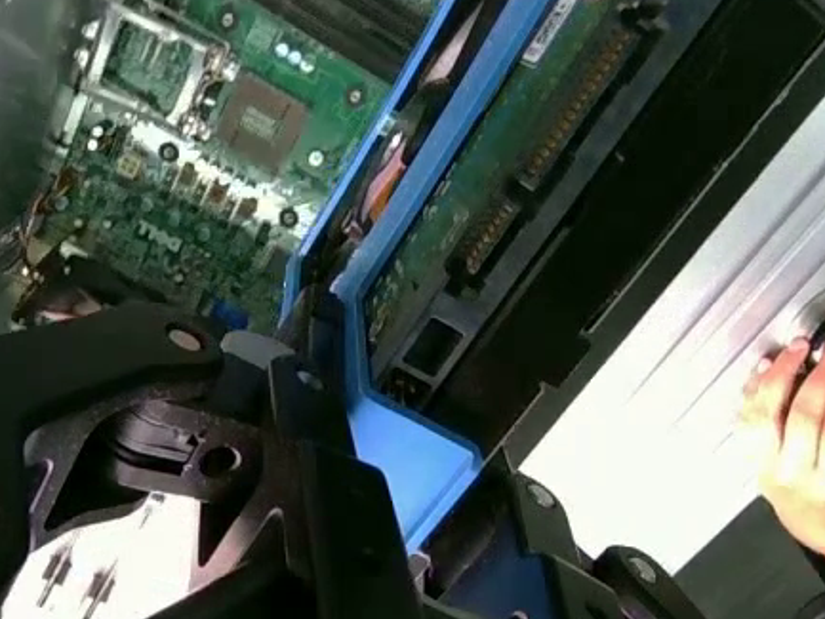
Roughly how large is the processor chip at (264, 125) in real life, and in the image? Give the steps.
Physical size ≈ 4.1 cm
Edge pixels: (228, 104), (295, 143)
Apparent size = sqrt((295 - 228)^2 + (143 - 104)^2) = 78 px
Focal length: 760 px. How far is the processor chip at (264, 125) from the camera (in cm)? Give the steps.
Depth = focal length * physical size / apparent size = 760 * 4.1 / 78 = 39.9 cm
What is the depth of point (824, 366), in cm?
45.2
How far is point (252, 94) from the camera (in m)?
0.396
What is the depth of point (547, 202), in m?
0.117
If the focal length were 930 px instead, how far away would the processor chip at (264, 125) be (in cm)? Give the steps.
Depth = focal length * physical size / apparent size = 930 * 4.1 / 78 = 48.9 cm
